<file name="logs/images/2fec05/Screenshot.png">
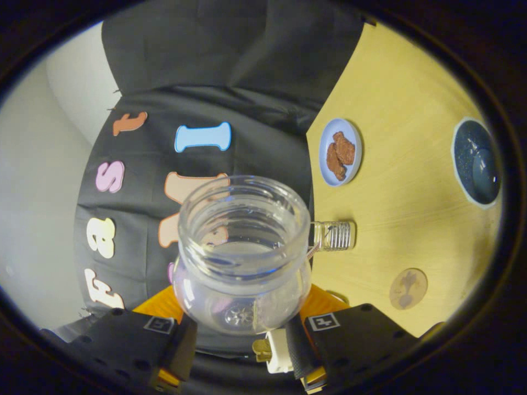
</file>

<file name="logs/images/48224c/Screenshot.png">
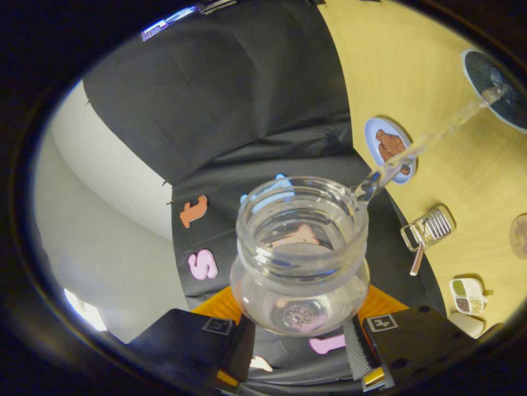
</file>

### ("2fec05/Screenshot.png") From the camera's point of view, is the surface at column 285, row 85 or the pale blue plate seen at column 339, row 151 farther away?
The surface at column 285, row 85

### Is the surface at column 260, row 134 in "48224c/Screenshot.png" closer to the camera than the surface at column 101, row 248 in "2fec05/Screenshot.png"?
Nope

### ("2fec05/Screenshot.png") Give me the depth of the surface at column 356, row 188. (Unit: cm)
41 cm

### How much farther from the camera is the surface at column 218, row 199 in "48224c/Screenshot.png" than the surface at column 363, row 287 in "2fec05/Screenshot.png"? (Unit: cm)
87 cm

